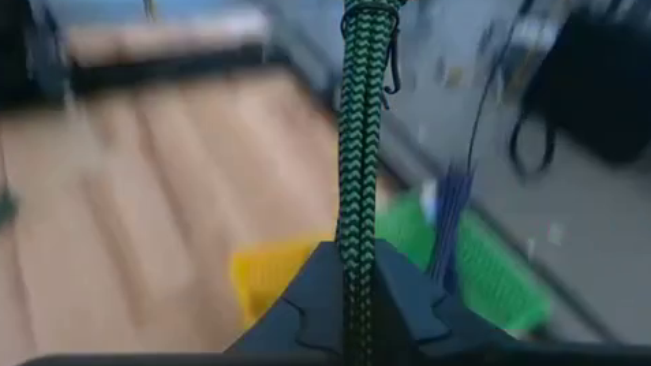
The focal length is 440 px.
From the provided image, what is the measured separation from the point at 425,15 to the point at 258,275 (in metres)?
3.163

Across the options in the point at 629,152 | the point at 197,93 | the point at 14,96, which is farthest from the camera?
the point at 629,152

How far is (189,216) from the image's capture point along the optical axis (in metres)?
0.445

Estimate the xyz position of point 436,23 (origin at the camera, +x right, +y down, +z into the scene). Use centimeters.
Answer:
(76.6, -110.5, 310.8)

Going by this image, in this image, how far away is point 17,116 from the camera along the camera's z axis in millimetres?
498

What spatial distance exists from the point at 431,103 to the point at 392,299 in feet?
7.799

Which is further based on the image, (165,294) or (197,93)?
(197,93)

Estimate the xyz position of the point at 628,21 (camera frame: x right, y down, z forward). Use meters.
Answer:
(1.306, -0.698, 1.953)

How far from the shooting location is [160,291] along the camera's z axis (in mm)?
380

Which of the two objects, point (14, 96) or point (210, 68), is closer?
point (14, 96)

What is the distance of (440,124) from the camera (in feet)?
7.247

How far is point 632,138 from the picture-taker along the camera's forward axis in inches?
81.88

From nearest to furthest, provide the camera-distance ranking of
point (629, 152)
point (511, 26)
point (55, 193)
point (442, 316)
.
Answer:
point (442, 316), point (55, 193), point (629, 152), point (511, 26)

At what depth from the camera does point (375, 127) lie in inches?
3.80

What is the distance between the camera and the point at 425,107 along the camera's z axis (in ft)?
7.550

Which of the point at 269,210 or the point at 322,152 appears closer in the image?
the point at 269,210

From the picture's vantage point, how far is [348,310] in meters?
0.093

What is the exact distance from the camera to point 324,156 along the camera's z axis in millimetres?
555

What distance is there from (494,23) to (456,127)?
1.477 meters

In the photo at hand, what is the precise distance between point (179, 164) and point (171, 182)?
0.029m

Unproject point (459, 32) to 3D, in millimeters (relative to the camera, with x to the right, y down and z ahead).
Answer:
(910, -1028, 3053)

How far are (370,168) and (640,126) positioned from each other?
2.414 m

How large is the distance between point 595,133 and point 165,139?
225.3cm
